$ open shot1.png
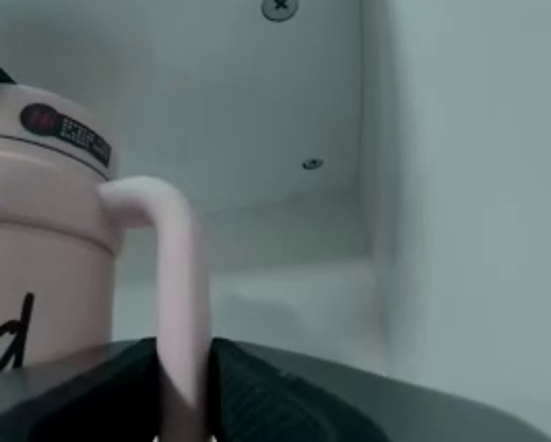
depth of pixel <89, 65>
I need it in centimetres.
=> 11.3 centimetres
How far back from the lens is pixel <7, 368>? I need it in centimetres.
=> 6.3 centimetres
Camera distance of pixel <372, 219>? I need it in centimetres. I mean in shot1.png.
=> 22.1 centimetres
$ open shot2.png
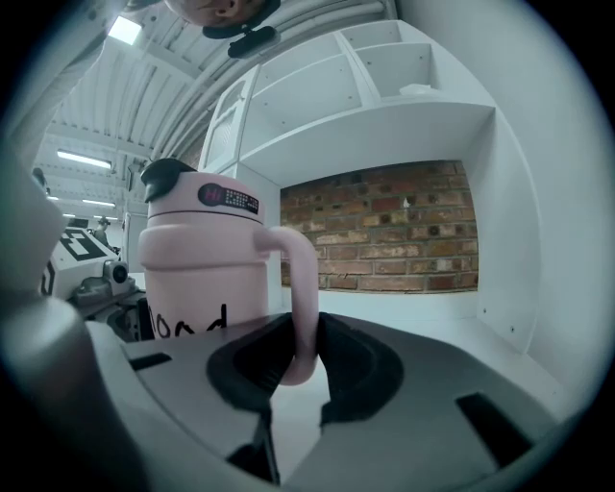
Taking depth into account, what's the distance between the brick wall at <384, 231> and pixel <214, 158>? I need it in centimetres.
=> 68.8 centimetres
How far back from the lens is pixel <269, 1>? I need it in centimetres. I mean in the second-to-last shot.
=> 10.4 centimetres
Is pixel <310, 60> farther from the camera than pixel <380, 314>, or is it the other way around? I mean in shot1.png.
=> Pixel <380, 314>
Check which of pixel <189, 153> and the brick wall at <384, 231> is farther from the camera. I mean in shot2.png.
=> Pixel <189, 153>
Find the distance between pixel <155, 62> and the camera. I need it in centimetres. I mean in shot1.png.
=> 12.1 centimetres
